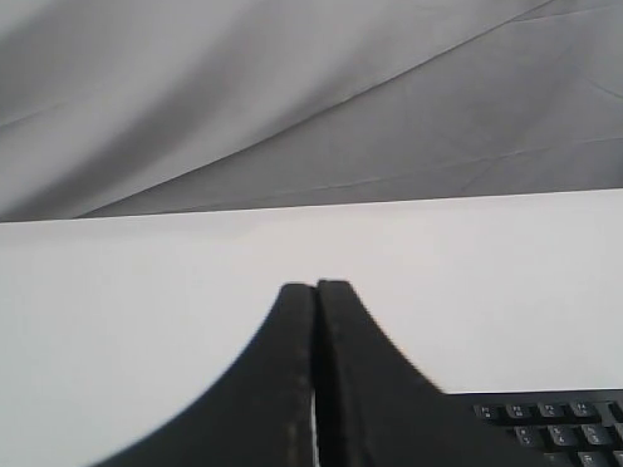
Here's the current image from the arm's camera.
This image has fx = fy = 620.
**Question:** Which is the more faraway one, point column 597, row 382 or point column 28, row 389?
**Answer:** point column 28, row 389

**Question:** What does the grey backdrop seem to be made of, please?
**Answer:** It seems to be made of fabric.

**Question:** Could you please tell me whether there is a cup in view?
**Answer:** No, there isn't.

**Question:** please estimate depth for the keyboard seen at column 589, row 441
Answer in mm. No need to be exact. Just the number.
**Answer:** 242

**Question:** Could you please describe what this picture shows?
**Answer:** A black gripper points over a mostly bare white tabletop, with part of a black keyboard at the lower right and a grey fabric backdrop behind.

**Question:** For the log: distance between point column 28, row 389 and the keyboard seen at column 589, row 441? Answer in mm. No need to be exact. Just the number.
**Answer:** 277

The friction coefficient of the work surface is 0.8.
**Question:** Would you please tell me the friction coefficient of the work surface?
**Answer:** It is 0.8.

